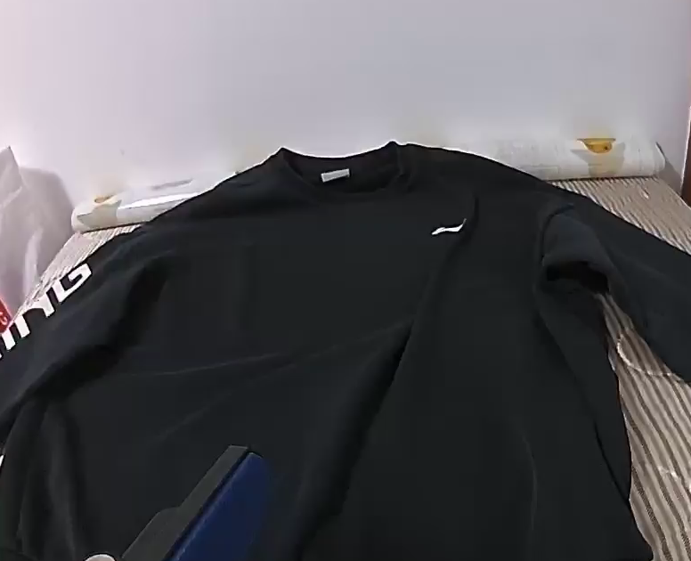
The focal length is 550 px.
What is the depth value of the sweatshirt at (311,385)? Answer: roughly 0.396 m
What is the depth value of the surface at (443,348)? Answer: roughly 0.404 m
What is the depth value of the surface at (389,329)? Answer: roughly 0.436 m
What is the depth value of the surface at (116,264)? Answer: roughly 0.631 m
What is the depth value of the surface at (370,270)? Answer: roughly 0.518 m
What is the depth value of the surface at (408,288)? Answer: roughly 0.479 m
